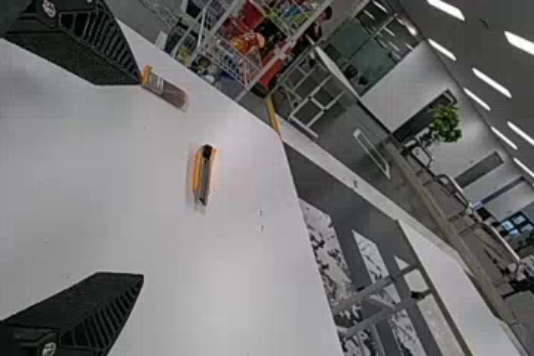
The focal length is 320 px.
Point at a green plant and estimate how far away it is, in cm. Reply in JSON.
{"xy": [442, 132], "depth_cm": 683.4}
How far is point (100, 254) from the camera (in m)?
0.333
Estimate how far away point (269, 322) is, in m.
0.436
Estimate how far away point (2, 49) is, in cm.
41.9
